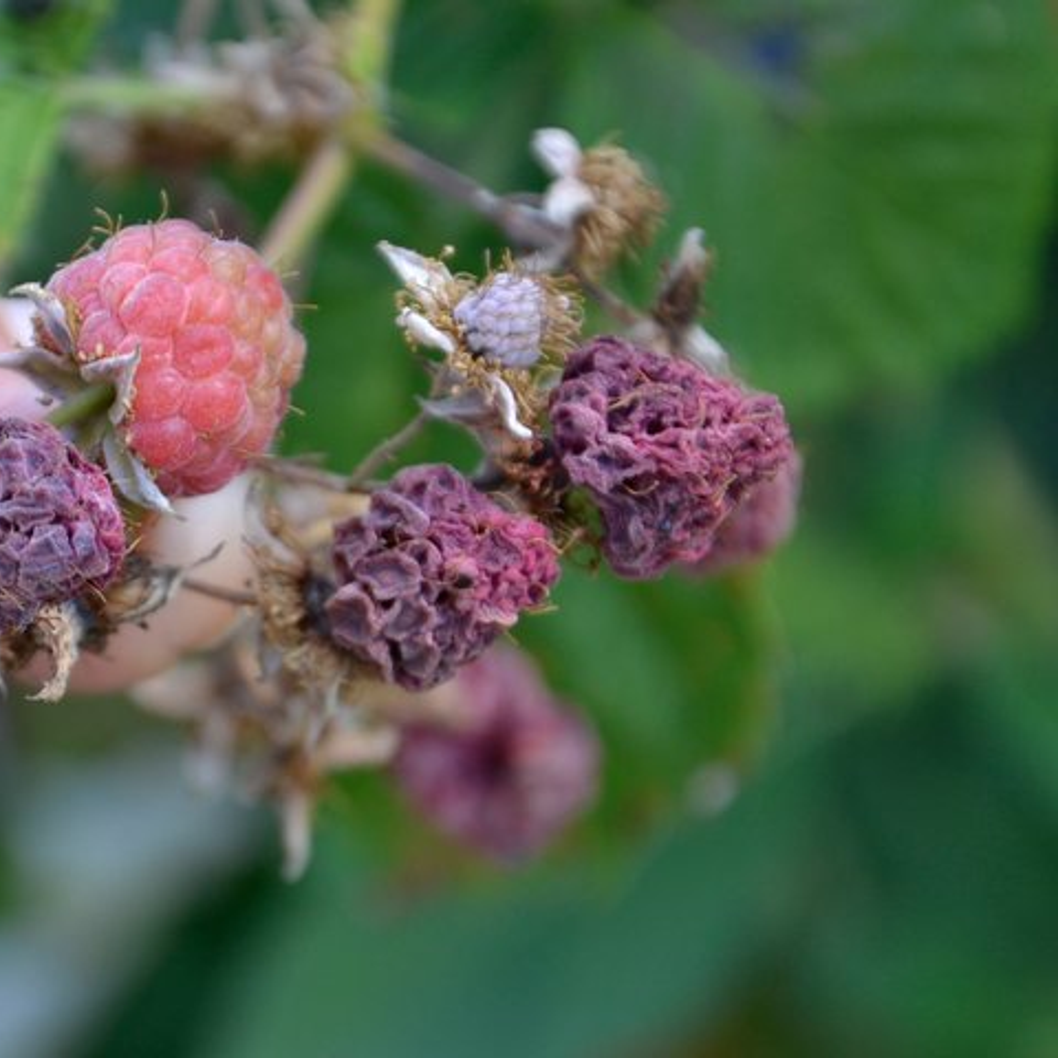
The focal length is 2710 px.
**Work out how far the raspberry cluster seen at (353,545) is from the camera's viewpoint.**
155 mm

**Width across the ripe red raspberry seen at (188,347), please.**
15 mm

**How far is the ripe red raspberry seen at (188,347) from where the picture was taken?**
153 mm

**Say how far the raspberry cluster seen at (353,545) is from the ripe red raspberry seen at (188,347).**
15 mm

